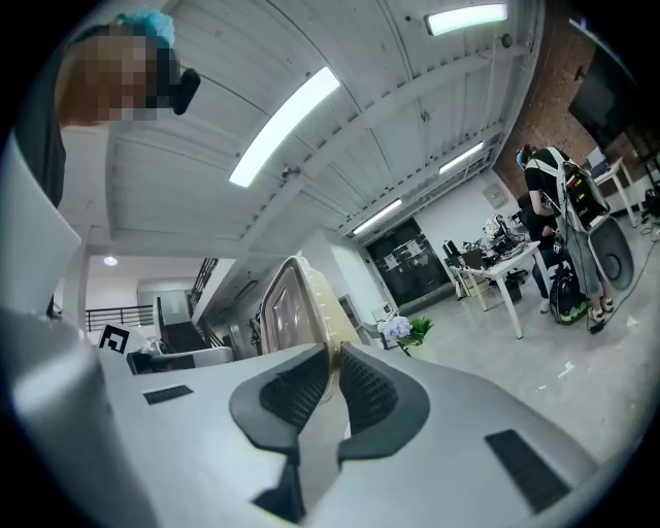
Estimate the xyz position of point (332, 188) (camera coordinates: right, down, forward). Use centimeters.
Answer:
(-1.8, -142.7, 264.2)

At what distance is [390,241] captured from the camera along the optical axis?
542.7cm

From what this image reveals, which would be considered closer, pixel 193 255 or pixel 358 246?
pixel 193 255

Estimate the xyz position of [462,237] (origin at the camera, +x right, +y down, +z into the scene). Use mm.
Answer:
(3915, -891, 3905)

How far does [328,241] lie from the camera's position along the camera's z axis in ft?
11.29

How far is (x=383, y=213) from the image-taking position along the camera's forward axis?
327.9 cm

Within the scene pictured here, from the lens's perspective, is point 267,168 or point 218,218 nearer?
point 267,168

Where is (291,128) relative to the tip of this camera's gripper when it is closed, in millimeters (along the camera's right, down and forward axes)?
(-357, -1250, 952)

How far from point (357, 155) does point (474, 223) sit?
4204 millimetres

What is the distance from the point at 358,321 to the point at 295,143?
300.5cm

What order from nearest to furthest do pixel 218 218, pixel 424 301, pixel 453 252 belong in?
pixel 218 218 < pixel 453 252 < pixel 424 301

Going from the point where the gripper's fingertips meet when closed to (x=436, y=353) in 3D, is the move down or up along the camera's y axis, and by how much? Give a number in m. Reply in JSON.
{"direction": "down", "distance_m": 1.213}

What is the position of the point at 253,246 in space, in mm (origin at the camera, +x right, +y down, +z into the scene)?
(-1755, -437, 3169)

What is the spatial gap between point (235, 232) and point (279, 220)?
2.810 feet

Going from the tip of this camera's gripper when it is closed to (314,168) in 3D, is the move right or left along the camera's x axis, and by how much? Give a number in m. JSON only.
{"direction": "left", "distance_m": 0.259}

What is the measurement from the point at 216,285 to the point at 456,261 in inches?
221.05

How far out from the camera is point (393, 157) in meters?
2.41

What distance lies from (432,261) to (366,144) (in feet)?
13.96

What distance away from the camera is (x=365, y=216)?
383.7 cm

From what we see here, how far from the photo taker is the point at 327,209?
3.18m

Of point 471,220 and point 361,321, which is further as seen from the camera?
point 471,220

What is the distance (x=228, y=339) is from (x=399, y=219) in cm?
616.8

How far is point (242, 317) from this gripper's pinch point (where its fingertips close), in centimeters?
622.1

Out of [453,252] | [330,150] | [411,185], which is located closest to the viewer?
[330,150]

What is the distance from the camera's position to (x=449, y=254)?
12.418 ft

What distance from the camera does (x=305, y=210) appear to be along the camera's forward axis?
2.91 metres

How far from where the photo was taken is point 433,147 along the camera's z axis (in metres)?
2.43
